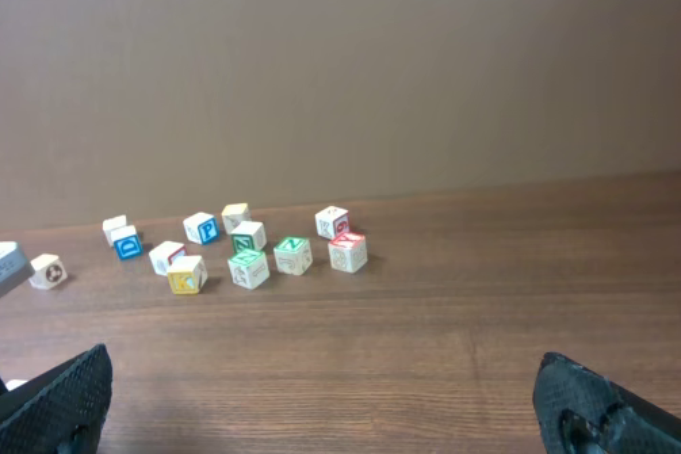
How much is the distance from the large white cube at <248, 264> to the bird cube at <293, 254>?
The real-world distance between the large white cube at <248, 264> and the bird cube at <293, 254> is approximately 48 millimeters.
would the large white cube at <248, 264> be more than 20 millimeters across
Yes
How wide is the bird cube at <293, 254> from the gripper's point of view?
Side to side, the width of the bird cube at <293, 254> is about 39 millimeters.
